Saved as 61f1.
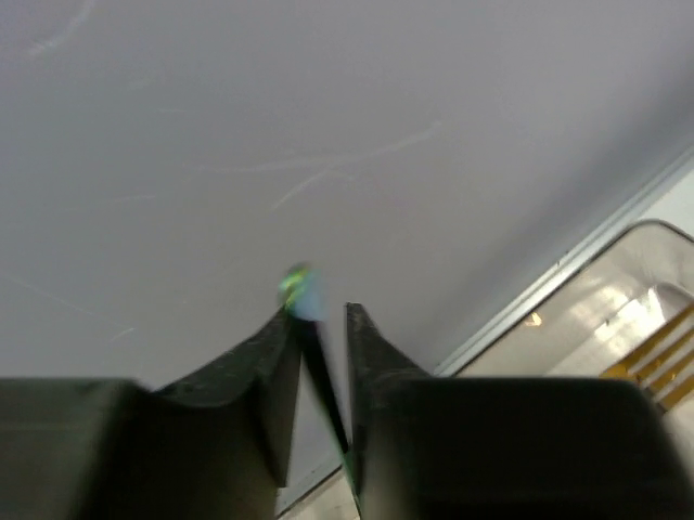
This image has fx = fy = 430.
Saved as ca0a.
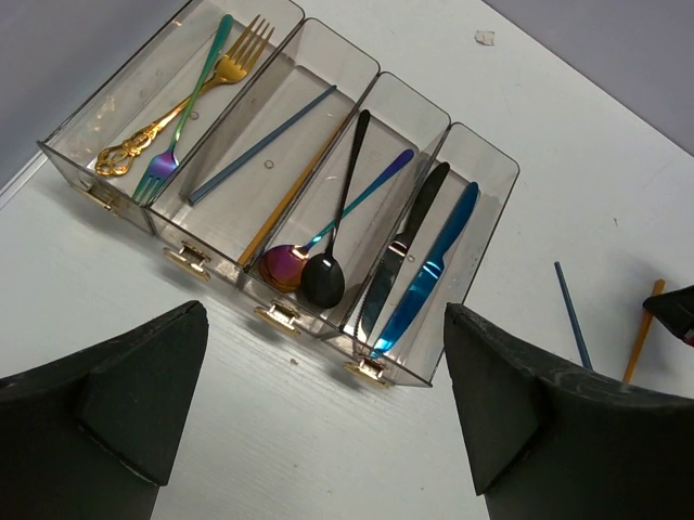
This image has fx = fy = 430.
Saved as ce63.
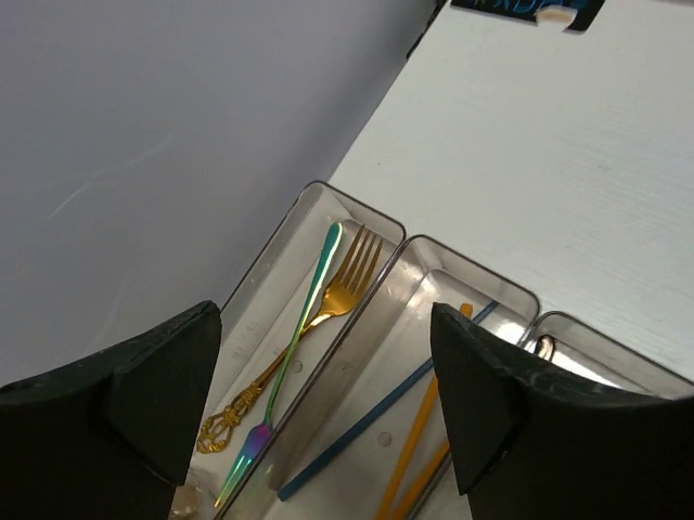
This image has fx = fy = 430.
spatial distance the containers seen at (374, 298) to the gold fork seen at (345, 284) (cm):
6.4
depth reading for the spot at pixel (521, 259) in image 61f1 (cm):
26.0
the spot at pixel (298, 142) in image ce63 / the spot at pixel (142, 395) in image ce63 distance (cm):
28.4
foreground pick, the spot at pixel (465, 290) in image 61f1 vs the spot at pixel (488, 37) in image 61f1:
spot at pixel (488, 37) in image 61f1
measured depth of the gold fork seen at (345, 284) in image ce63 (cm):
30.1
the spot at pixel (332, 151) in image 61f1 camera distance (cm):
17.4
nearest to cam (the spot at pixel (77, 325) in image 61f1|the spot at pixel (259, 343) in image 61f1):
spot at pixel (259, 343) in image 61f1
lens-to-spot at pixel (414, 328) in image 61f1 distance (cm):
26.8
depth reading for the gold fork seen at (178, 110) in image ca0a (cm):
37.3
